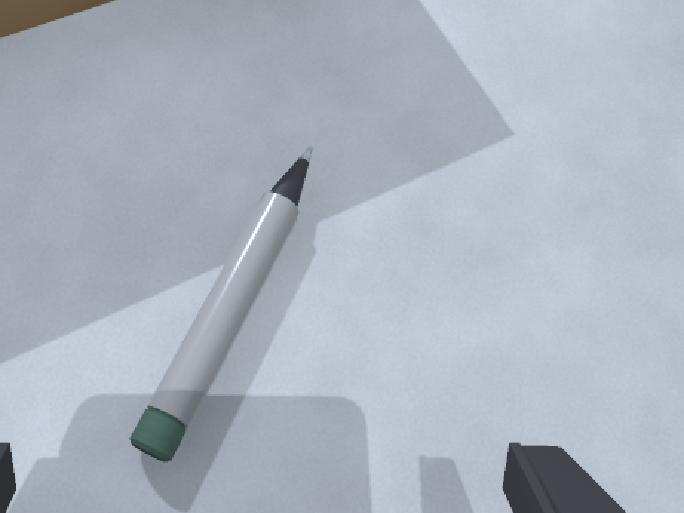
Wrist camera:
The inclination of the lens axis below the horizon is 66°.
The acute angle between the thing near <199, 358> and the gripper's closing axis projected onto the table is 65°.
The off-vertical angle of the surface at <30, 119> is 90°.
